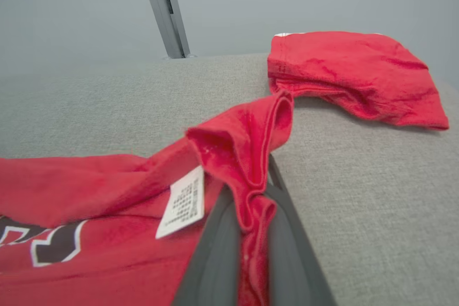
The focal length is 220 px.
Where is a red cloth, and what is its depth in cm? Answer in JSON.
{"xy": [351, 67], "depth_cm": 19.7}
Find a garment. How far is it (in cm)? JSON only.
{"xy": [120, 267], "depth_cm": 10.8}
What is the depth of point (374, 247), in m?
0.127
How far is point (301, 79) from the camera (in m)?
0.203
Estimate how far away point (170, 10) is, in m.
0.544
